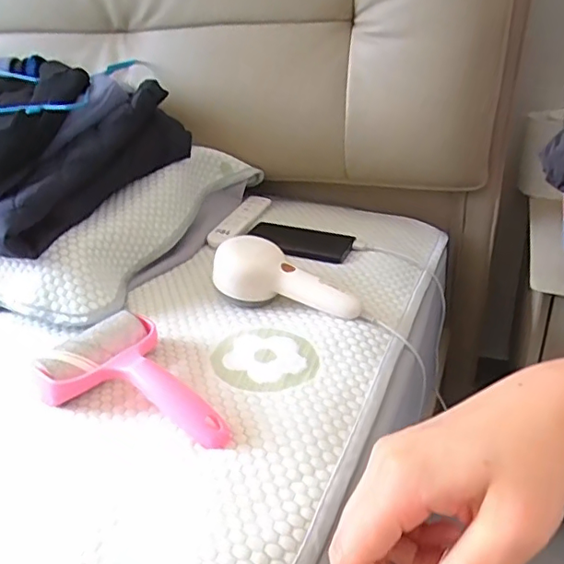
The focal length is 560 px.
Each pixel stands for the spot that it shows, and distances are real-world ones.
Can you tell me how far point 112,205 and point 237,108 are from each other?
0.33m

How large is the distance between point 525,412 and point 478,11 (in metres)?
0.71

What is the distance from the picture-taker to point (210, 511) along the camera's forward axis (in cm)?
39.4

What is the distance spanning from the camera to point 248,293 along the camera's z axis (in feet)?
2.03

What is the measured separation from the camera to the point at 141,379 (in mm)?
482

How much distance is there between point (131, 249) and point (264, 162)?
373 mm

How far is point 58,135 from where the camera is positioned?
67.0 cm

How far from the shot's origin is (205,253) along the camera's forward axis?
2.544ft

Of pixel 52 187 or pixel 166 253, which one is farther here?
pixel 166 253

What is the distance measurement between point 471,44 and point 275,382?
2.018 ft

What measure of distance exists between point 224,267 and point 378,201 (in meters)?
0.37

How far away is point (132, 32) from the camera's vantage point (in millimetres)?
910

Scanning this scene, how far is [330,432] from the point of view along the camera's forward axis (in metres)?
0.47

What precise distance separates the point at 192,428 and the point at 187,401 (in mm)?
24

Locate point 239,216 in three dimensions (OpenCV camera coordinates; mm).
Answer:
(-64, -98, 838)

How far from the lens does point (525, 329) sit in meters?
1.24

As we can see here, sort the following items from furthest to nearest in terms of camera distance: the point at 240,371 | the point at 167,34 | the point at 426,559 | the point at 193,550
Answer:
the point at 167,34 > the point at 240,371 > the point at 193,550 > the point at 426,559

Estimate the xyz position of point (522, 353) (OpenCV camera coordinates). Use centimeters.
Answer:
(53.6, 15.9, 126.0)

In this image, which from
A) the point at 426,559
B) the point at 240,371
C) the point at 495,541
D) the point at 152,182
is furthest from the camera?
the point at 152,182

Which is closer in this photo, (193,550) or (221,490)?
(193,550)

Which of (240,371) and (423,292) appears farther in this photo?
(423,292)

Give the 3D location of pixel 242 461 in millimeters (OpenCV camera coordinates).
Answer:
(-30, 137, 433)

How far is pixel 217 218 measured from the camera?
85.4 cm
